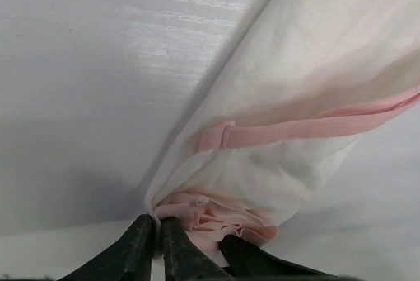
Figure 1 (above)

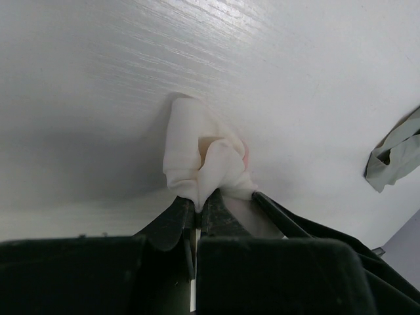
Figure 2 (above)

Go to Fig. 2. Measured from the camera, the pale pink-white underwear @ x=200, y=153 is 13.6 centimetres away.
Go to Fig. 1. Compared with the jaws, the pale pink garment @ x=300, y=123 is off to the right.
